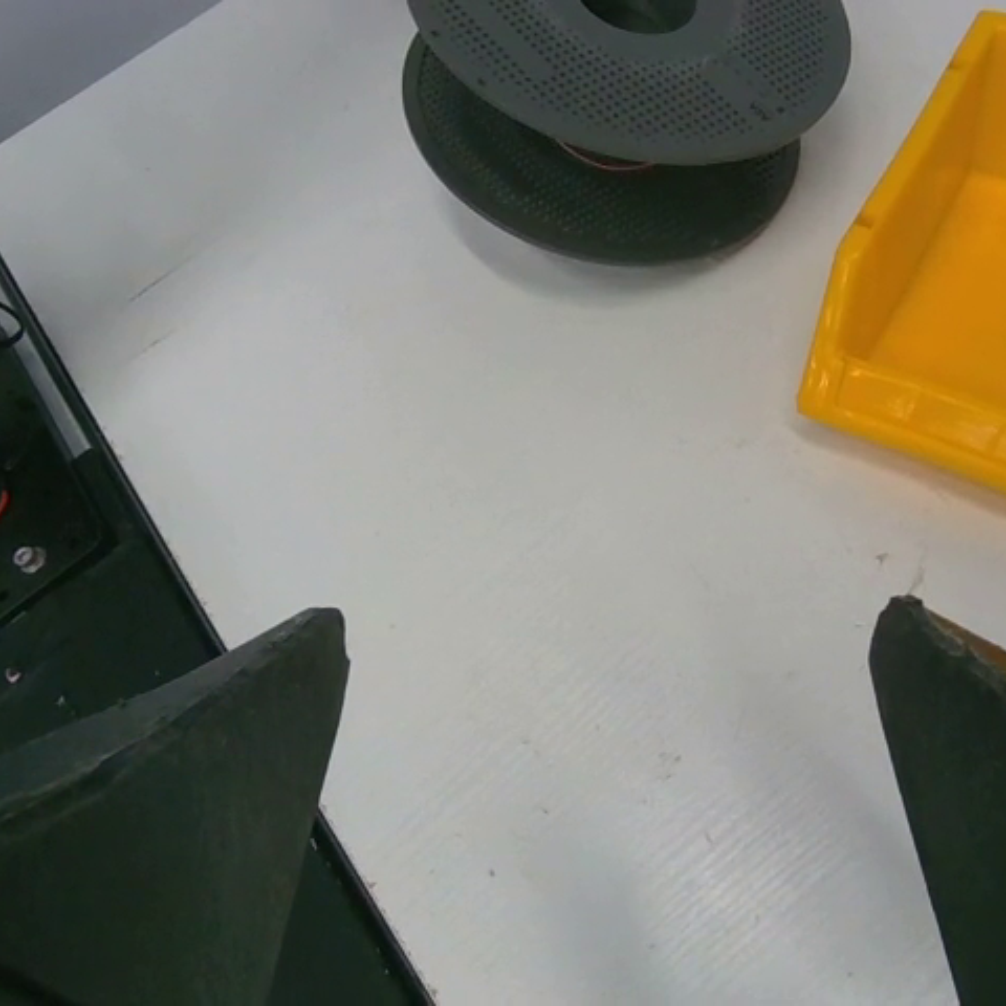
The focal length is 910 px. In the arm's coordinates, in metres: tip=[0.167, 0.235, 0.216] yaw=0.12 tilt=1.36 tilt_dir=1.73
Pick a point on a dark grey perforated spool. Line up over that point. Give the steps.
Dark grey perforated spool: at (703, 89)
Where the gripper would land: (723, 816)
Offset right in the image ≈ 0.014 m (as if seen from straight overhead; perspective puts the point's pixel left of the landing spot)
Offset up in the image ≈ 0.284 m
Image right, in the arm's axes = (cos(yaw), sin(yaw)) = (cos(0.12), sin(0.12)) = (0.993, 0.120)
Image up, in the arm's axes = (-sin(yaw), cos(yaw)) = (-0.120, 0.993)
Move = offset right × image right + offset up × image up = 0.014 × (0.993, 0.120) + 0.284 × (-0.120, 0.993) = (-0.020, 0.284) m
Target = tip + move = (0.167, 0.235) + (-0.020, 0.284) = (0.147, 0.519) m
Length of the move = √((-0.020)² + 0.284²) = 0.285 m
Lined up already (within 0.02 m)? 0.285 ≥ 0.02, so no
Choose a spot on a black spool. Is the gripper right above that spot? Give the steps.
Black spool: at (610, 116)
Where the gripper would land: (723, 816)
Offset right in the image ≈ -0.024 m
Offset up in the image ≈ 0.262 m
Image right, in the arm's axes = (cos(yaw), sin(yaw)) = (cos(0.12), sin(0.12)) = (0.993, 0.120)
Image up, in the arm's axes = (-sin(yaw), cos(yaw)) = (-0.120, 0.993)
Move = offset right × image right + offset up × image up = -0.024 × (0.993, 0.120) + 0.262 × (-0.120, 0.993) = (-0.055, 0.257) m
Target = tip + move = (0.167, 0.235) + (-0.055, 0.257) = (0.112, 0.492) m
Length of the move = √((-0.055)² + 0.257²) = 0.263 m
Lined up (within 0.02 m)? 0.263 ≥ 0.02, so no
